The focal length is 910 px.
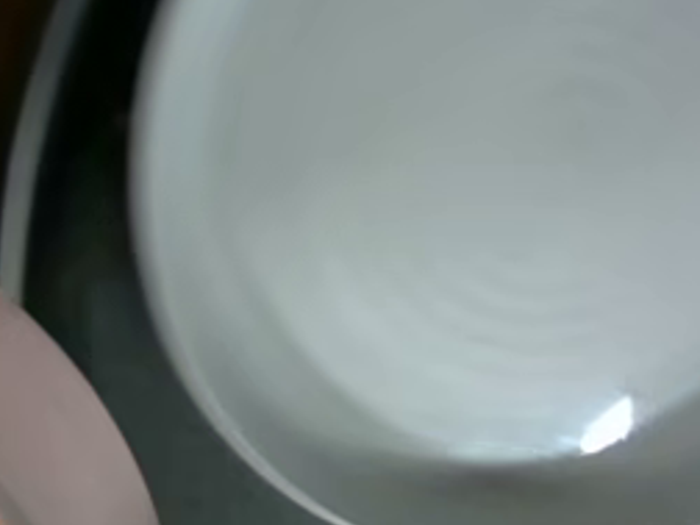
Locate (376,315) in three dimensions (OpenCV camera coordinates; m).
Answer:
(0.005, 0.012, 0.215)

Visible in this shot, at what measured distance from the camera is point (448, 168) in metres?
0.209

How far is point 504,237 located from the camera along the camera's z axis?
0.217 metres

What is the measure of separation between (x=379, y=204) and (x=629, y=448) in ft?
0.305

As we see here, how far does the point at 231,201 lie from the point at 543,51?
0.243 feet

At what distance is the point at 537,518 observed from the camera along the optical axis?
9.36 inches

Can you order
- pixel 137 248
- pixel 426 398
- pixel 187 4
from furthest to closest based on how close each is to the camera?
pixel 426 398, pixel 137 248, pixel 187 4

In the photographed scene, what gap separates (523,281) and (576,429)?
43 millimetres

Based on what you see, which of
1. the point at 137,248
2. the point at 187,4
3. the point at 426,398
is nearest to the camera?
the point at 187,4

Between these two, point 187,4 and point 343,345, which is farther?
point 343,345

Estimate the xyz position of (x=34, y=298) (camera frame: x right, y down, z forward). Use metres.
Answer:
(-0.067, 0.007, 0.183)

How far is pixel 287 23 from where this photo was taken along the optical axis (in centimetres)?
18.9

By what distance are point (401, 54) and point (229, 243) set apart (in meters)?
0.054

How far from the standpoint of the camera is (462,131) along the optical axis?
207 millimetres

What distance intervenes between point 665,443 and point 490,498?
0.046m

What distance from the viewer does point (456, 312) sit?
21.9 cm

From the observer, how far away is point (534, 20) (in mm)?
204

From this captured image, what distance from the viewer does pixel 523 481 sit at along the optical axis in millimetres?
237

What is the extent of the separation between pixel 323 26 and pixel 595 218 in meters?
0.077

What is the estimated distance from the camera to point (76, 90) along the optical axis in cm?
17.4

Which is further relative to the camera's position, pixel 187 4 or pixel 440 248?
pixel 440 248

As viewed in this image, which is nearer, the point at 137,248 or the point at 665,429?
the point at 137,248

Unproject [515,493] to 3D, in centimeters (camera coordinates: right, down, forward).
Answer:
(4.1, 5.9, 23.7)
